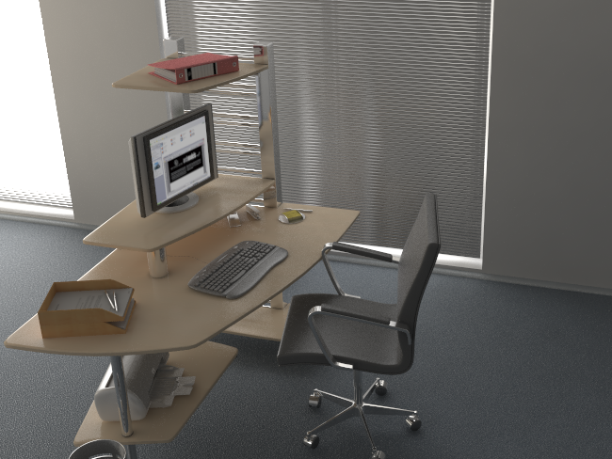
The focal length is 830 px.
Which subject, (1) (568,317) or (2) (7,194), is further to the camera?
(2) (7,194)

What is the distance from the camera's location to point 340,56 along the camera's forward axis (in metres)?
4.76

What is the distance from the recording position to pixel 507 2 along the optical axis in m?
4.23

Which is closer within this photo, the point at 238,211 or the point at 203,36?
the point at 238,211

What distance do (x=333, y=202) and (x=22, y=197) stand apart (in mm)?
2310

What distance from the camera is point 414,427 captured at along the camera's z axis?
3754 mm

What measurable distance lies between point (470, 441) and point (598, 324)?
1218 mm

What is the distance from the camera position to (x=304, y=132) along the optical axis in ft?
16.6

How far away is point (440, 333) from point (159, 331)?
1.75m

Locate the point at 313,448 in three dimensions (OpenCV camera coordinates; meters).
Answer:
(0.03, 0.95, 3.69)

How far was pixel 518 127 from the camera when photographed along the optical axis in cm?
450

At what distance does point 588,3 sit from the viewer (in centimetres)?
409

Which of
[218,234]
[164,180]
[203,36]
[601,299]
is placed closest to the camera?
[164,180]

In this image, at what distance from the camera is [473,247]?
499 centimetres

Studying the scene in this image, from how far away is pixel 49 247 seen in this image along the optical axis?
18.4 ft

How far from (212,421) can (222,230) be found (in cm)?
88

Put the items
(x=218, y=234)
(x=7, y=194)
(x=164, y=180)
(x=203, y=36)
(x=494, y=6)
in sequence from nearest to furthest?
(x=164, y=180)
(x=218, y=234)
(x=494, y=6)
(x=203, y=36)
(x=7, y=194)

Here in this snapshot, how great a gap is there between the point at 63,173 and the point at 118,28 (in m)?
1.20

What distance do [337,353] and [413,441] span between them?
0.63m

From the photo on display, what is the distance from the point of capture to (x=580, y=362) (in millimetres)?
4155

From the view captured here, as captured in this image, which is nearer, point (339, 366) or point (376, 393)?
point (339, 366)

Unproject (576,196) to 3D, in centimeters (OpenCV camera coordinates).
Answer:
(151, -18, 455)

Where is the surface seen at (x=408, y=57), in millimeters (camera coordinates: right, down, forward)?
(573, -966, 4623)
